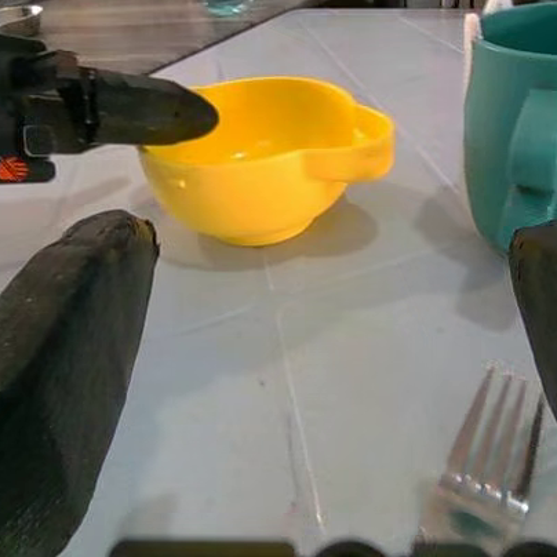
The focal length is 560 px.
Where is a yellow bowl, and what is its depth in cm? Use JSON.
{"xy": [291, 139], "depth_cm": 31.2}
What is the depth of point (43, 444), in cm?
6.1
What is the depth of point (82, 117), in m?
0.223
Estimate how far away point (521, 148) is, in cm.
17.4
